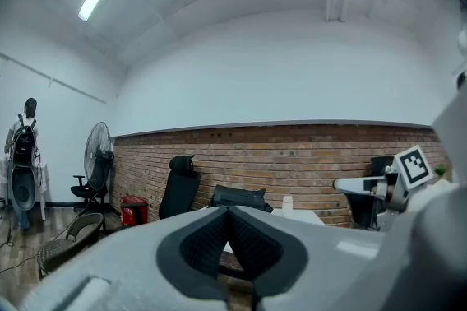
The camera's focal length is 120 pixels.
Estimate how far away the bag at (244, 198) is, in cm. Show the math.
Physical span ≈ 28.7 cm
Edge pixels: (213, 195), (264, 200)
Apparent span = √((264 - 213)² + (200 - 195)²) = 51 px
Depth = focal length · physical span / apparent span = 120 · 28.7 / 51 = 67.5 cm
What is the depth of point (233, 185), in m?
1.037
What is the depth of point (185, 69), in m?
1.329
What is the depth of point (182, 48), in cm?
146.1
